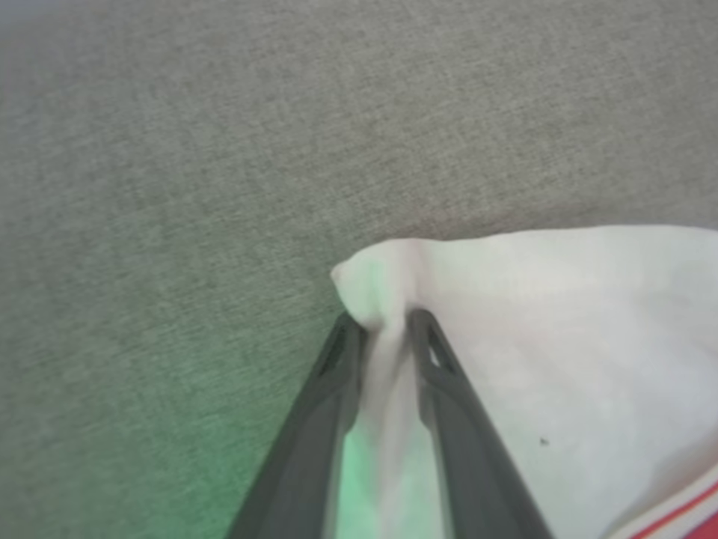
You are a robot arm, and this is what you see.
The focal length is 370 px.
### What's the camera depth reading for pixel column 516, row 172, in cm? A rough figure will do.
The depth is 11 centimeters.

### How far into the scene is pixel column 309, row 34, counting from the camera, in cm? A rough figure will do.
11 centimeters or so.

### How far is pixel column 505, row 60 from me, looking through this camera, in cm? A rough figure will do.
Looks like 11 centimeters.

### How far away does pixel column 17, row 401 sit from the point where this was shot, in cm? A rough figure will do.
Pixel column 17, row 401 sits about 10 centimeters away.

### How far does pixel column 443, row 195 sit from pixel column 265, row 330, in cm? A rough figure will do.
Roughly 6 centimeters in a straight line.

